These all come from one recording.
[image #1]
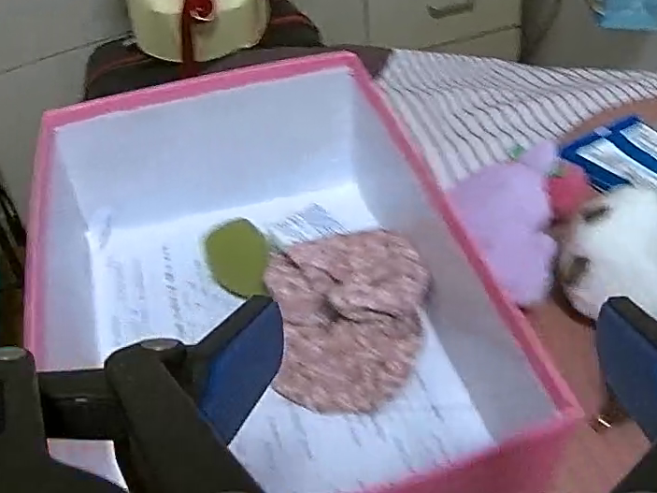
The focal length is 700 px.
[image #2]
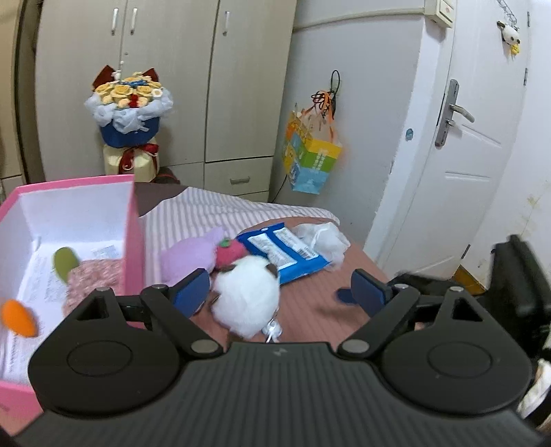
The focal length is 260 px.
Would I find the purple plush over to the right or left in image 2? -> left
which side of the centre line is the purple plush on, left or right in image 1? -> right
